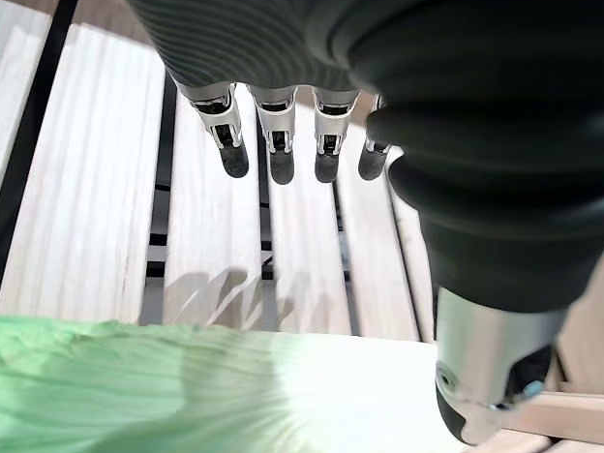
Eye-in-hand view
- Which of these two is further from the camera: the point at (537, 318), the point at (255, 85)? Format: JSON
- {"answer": "point at (255, 85)"}
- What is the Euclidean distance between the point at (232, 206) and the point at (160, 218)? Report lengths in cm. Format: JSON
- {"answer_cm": 5.7}
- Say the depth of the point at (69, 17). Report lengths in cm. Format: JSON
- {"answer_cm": 24.5}
